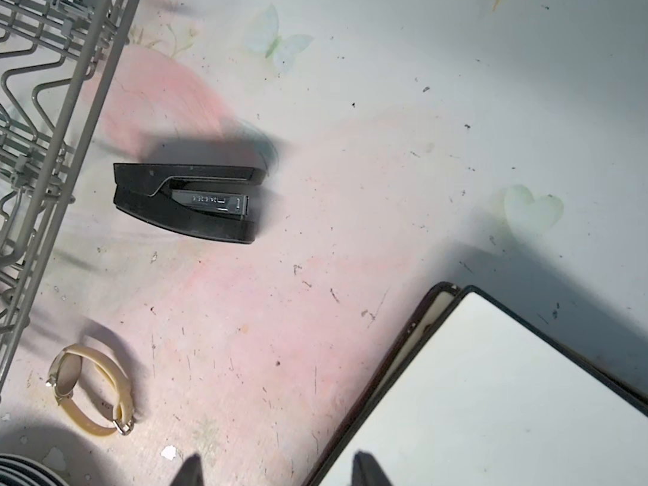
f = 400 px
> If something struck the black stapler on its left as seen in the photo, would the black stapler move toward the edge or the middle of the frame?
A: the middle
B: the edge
A
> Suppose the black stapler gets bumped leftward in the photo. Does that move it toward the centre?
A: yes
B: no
B
